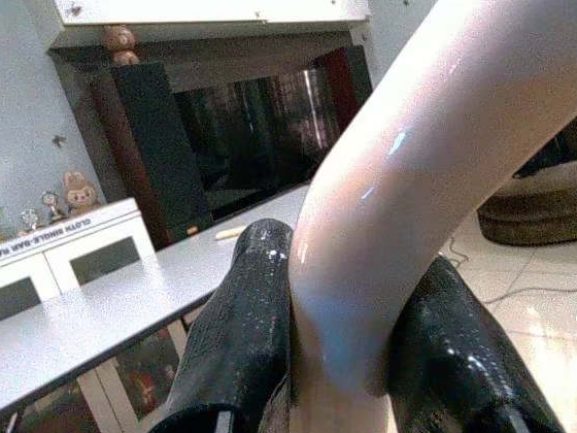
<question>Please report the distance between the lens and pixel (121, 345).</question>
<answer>roughly 31.4 in</answer>
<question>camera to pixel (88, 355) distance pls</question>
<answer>roughly 31.7 in</answer>
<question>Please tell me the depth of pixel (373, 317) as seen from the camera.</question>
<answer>roughly 2.5 in</answer>
